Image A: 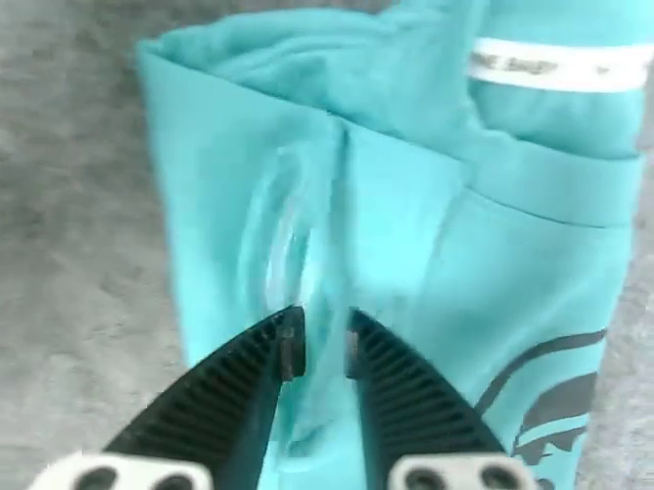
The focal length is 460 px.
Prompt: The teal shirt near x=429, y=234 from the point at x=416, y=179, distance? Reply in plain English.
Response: The direct distance between the teal shirt near x=429, y=234 and the point at x=416, y=179 works out to 18mm.

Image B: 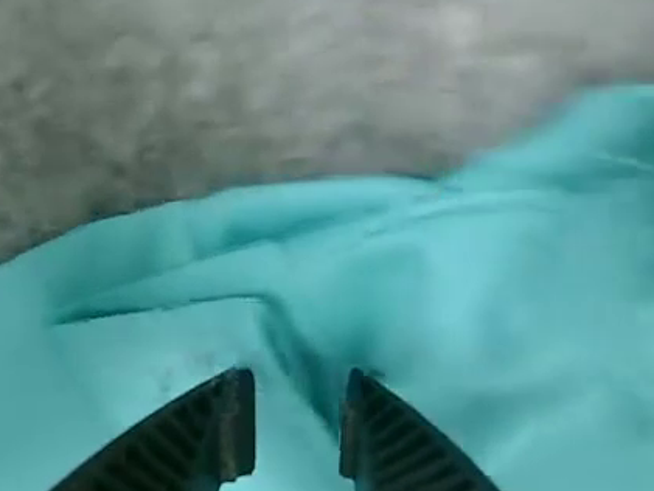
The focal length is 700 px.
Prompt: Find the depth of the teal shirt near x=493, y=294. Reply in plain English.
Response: Relative to the camera, the teal shirt near x=493, y=294 sits at a depth of 138mm.

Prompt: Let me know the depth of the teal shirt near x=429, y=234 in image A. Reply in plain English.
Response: In camera coordinates, the teal shirt near x=429, y=234 in image A has a depth of 141mm.

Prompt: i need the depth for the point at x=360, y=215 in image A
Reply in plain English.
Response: The point at x=360, y=215 in image A is at a depth of 140mm.

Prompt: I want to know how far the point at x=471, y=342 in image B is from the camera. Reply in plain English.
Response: The point at x=471, y=342 in image B has a depth from the camera of 141mm.

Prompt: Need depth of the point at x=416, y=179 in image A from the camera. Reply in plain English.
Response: Looking through the camera, the point at x=416, y=179 in image A is about 136mm away.

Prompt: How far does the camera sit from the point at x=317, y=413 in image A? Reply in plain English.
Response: The point at x=317, y=413 in image A appears at a camera distance of 158mm.

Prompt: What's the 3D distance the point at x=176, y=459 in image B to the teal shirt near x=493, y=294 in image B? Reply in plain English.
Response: The 3D distance between the point at x=176, y=459 in image B and the teal shirt near x=493, y=294 in image B comes to 68mm.

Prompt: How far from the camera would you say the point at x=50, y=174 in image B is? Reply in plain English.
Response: The range from the camera to the point at x=50, y=174 in image B is 138mm.

